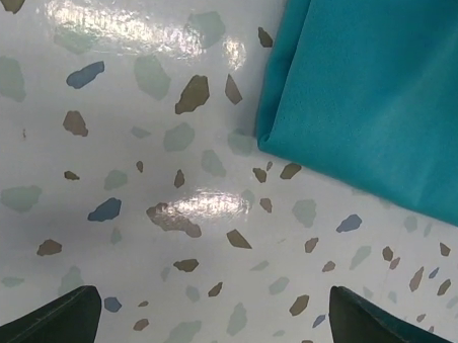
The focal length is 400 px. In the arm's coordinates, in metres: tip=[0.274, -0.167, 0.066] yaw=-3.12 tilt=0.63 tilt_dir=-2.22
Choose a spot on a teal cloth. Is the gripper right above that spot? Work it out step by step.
Teal cloth: at (406, 91)
Where the gripper would land: (168, 240)
Offset right in the image: about 0.138 m
Offset up in the image: about 0.070 m
Image right, in the arm's axes = (cos(yaw), sin(yaw)) = (cos(-3.12), sin(-3.12)) = (-1.000, -0.022)
Image up, in the arm's axes = (-sin(yaw), cos(yaw)) = (0.022, -1.000)
Move = offset right * image right + offset up * image up = 0.138 * (-1.000, -0.022) + 0.070 * (0.022, -1.000) = (-0.136, -0.073) m
New position = tip + move = (0.274, -0.167) + (-0.136, -0.073) = (0.138, -0.240) m
Length of the move = sqrt((-0.136)^2 + (-0.073)^2) = 0.154 m
Lined up (within 0.02 m)? 0.154 >= 0.02, so no
